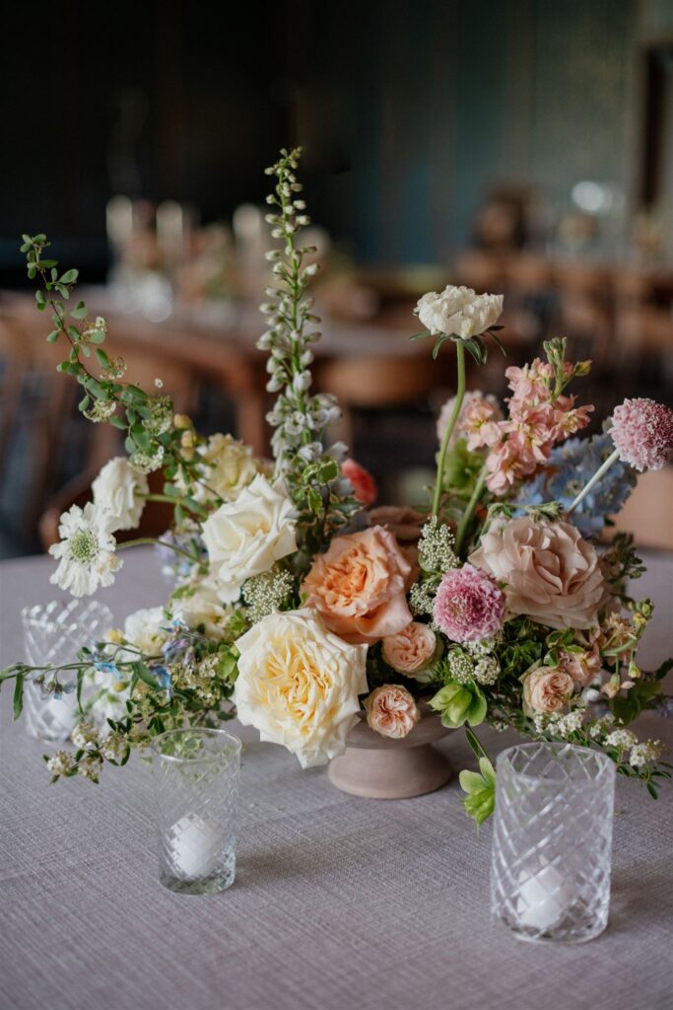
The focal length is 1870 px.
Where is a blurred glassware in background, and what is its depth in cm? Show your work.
Pixel: (57, 649)
Edges: (41, 740), (70, 599)
Size in the image = √((70 - 41)² + (740 - 599)²) = 144 px
Actual size ≈ 10.2 cm
Depth = focal length × actual size / size in the image = 1870 × 10.2 / 144 = 132.5 cm
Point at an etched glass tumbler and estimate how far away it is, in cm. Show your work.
Pixel: (553, 841)
Edges: (551, 938), (555, 745)
Size in the image = √((555 - 551)² + (938 - 745)²) = 193 px
Actual size ≈ 10.8 cm
Depth = focal length × actual size / size in the image = 1870 × 10.8 / 193 = 104.6 cm
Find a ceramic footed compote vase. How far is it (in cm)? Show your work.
Pixel: (392, 760)
Edges: (328, 773), (442, 752)
Size in the image = √((442 - 328)² + (773 - 752)²) = 116 px
Actual size ≈ 7.6 cm
Depth = focal length × actual size / size in the image = 1870 × 7.6 / 116 = 122.5 cm
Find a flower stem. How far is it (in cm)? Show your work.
Pixel: (452, 423)
Edges: (434, 514), (462, 342)
Size in the image = √((462 - 434)² + (514 - 342)²) = 174 px
Actual size ≈ 10.5 cm
Depth = focal length × actual size / size in the image = 1870 × 10.5 / 174 = 112.8 cm
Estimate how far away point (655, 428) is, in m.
1.071
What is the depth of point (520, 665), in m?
1.132
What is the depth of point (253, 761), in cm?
128.0
